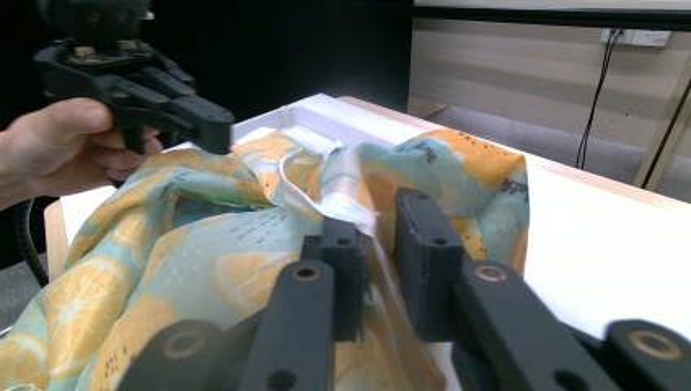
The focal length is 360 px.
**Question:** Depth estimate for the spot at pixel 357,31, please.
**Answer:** about 125.0 cm

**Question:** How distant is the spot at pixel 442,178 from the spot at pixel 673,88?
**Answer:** about 145.1 cm

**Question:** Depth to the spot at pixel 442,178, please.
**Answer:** about 12.8 cm

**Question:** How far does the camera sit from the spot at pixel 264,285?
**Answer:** about 9.1 cm

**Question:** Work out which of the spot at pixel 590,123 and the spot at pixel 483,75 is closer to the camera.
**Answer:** the spot at pixel 590,123

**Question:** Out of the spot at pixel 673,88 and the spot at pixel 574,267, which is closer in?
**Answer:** the spot at pixel 574,267

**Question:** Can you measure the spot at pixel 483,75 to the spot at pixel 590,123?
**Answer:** about 46.4 cm

